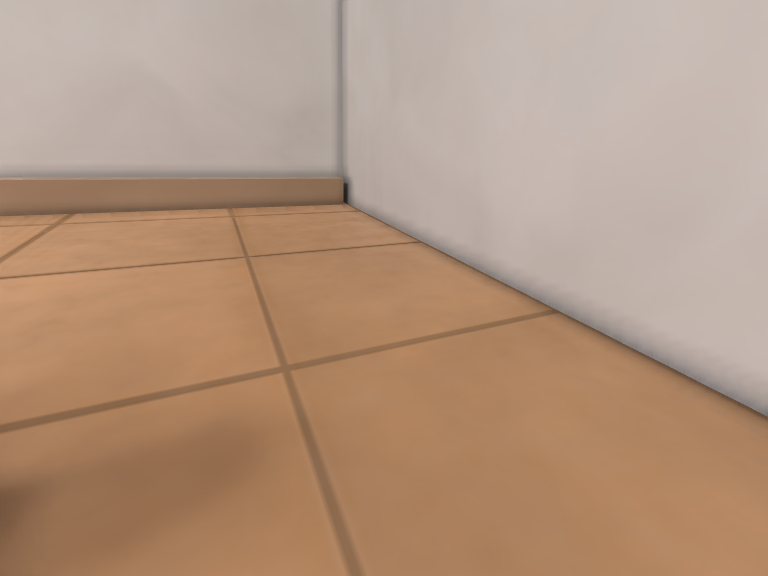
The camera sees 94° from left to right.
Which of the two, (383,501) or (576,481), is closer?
(383,501)

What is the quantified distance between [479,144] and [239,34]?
870mm

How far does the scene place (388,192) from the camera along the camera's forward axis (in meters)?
1.002

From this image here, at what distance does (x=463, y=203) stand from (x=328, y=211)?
0.577m

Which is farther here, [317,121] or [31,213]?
[317,121]

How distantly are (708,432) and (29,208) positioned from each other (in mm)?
1412

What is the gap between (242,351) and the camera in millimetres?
402

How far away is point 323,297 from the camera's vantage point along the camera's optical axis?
54.5 cm

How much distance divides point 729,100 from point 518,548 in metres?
0.425

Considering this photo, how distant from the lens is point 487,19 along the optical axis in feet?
1.938

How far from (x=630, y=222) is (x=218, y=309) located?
0.535 meters

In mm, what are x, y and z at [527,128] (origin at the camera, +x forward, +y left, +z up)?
(545, -218, 242)

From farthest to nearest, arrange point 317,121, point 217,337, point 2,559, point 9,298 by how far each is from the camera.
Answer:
point 317,121, point 9,298, point 217,337, point 2,559

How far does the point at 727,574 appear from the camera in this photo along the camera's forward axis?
0.209m

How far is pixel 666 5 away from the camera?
36.8cm

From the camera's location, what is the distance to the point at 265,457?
0.891 feet

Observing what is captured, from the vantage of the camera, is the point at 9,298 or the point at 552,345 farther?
the point at 9,298

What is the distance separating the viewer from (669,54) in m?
0.371

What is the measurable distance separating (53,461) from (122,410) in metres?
0.055

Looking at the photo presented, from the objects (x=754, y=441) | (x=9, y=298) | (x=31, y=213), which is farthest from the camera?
(x=31, y=213)

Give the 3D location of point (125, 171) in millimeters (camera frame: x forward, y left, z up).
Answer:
(1059, 761, 343)

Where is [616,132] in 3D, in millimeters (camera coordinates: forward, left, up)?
(429, -277, 185)

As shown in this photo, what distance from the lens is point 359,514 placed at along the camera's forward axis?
0.766 ft
